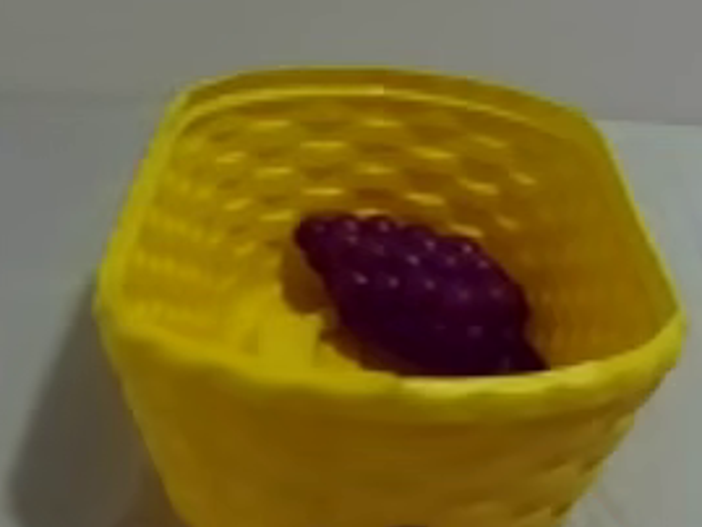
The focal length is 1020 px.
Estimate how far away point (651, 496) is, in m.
0.39
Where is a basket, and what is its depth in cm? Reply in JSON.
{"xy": [301, 442], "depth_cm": 27.9}
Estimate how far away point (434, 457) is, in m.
0.28
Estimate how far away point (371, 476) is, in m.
0.28
